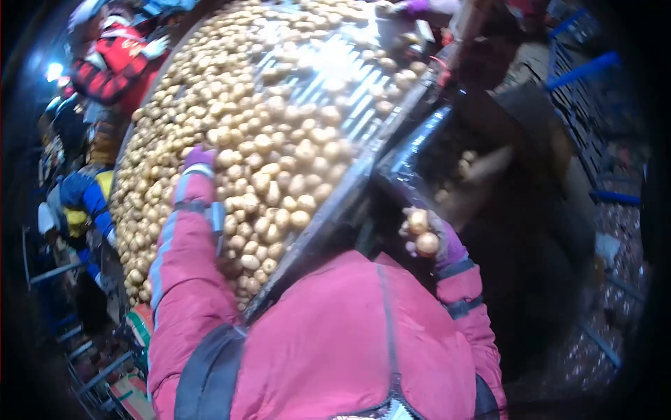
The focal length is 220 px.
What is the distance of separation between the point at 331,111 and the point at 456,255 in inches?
17.46

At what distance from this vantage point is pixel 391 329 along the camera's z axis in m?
0.197

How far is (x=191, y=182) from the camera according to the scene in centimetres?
38.0

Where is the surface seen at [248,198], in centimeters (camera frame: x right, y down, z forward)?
(-20.6, -3.7, 51.6)

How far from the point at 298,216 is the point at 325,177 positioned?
0.385 ft

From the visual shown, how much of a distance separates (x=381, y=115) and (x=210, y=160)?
443mm

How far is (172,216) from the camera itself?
1.038ft

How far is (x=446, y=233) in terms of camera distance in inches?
14.48

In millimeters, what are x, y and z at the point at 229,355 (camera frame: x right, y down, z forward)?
(-105, 148, 169)

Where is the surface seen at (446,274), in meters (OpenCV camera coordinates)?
(0.225, 0.120, 0.363)

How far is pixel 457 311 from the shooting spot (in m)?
0.333

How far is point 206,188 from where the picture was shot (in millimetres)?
400

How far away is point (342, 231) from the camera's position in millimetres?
1342

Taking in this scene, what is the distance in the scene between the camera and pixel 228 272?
0.552 meters

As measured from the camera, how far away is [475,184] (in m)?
0.586
